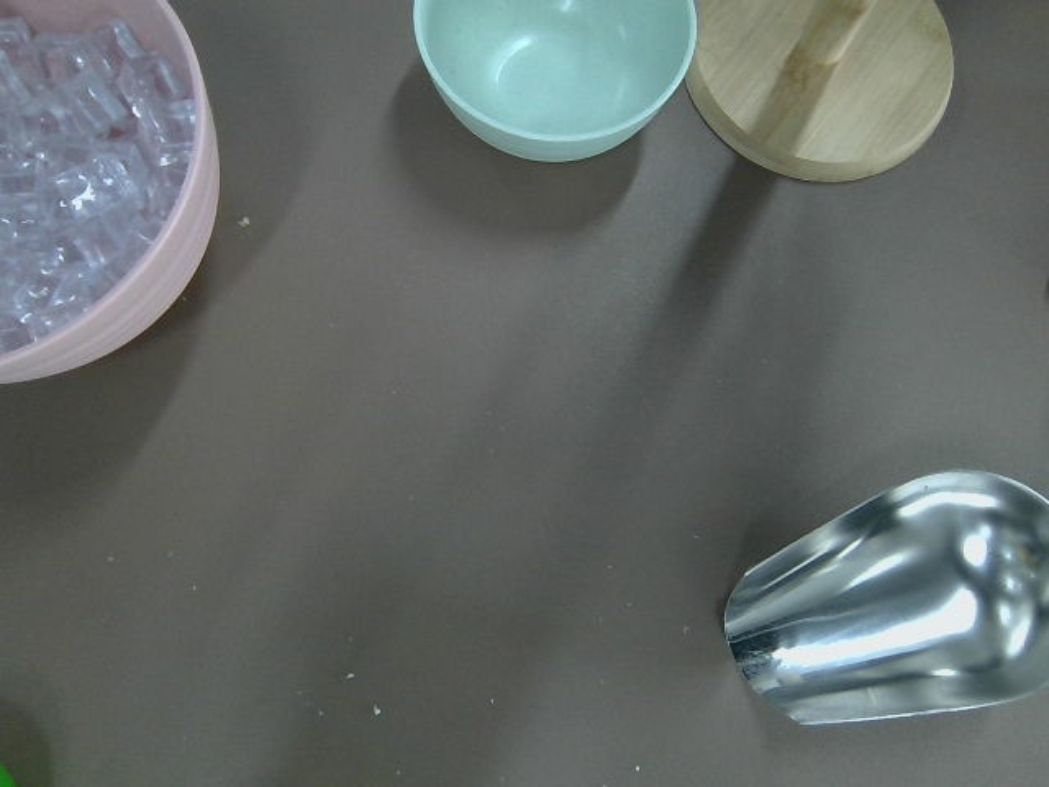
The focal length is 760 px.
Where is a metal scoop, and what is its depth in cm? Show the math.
Position in the image: (895, 600)
Edge pixels: (878, 496), (904, 718)
Size in the image = √((904 - 878)² + (718 - 496)²) = 224 px
True size ≈ 9.5 cm
Depth = focal length × true size / size in the image = 760 × 9.5 / 224 = 32.2 cm
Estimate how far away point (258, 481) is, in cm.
36.0
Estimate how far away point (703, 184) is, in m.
0.404
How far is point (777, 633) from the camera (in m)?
0.341
